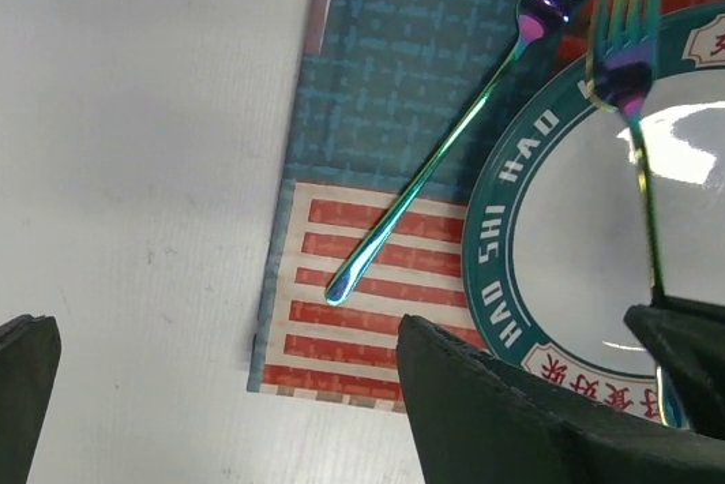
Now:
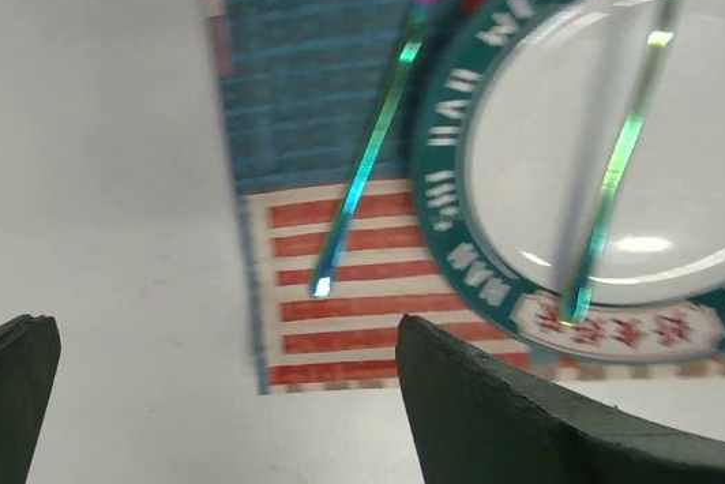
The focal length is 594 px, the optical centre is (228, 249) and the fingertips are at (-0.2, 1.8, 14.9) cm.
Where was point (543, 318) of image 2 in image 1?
[548, 370]
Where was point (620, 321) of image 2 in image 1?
[613, 387]
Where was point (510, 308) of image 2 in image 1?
[522, 355]
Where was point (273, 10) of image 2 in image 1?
[380, 1]
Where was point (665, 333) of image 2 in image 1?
[649, 405]
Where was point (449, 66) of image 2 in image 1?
[543, 105]
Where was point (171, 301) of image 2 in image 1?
[176, 275]
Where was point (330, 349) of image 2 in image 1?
[331, 358]
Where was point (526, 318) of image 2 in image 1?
[534, 367]
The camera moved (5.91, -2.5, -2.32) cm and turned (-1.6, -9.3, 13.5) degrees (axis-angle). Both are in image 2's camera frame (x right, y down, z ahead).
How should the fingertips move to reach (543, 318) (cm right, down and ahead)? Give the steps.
In image 1: (548, 370)
Lens distortion: small
Without the rotation = (548, 370) rotated by (1.6, 9.3, -13.5) degrees = (704, 267)
Shift in x = 704 - 543 = 161 px
Pixels from centre = 704 - 228 = 476 px
Depth = (focal length * move right - pixels from centre * move ahead) / shift = (594 * 5.91 - 476 * (-2.32)) / 161 = (3510.54 - (-1104.32)) / 161 = 4614.86 / 161 = 28.7 cm
Right of the camera: about 15.4 cm
Down from the camera: about 3.4 cm
Offset = (right, down, depth) - fingertips = (15.4, 3.4, 28.7) - (-0.2, 1.8, 14.9) = (15.6, 1.6, 13.8) cm
Between the fingers? no
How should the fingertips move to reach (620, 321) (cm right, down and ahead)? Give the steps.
In image 1: (613, 387)
Lens distortion: small
Without the rotation = (613, 387) rotated by (1.6, 9.3, -13.5) degrees = (789, 269)
Shift in x = 789 - 620 = 169 px
Pixels from centre = 789 - 228 = 561 px
Depth = (focal length * move right - pixels from centre * move ahead) / shift = (594 * 5.91 - 561 * (-2.32)) / 169 = (3510.54 - (-1301.52)) / 169 = 4812.06 / 169 = 28.5 cm
Right of the camera: about 19.1 cm
Down from the camera: about 3.5 cm
Offset = (right, down, depth) - fingertips = (19.1, 3.5, 28.5) - (-0.2, 1.8, 14.9) = (19.3, 1.7, 13.6) cm
Between the fingers? no
